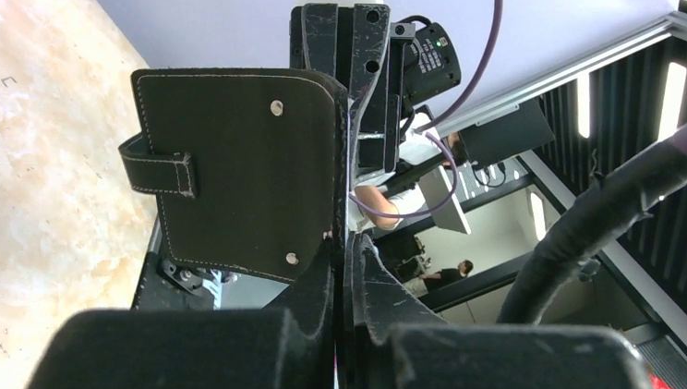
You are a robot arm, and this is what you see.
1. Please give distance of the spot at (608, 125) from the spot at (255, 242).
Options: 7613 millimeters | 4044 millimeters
4044 millimeters
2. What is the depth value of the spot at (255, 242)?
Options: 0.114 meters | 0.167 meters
0.167 meters
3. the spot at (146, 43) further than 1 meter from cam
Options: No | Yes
No
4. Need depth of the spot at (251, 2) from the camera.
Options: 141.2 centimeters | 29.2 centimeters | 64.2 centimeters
64.2 centimeters
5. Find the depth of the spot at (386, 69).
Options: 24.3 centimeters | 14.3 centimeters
24.3 centimeters
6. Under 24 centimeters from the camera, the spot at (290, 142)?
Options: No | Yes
Yes
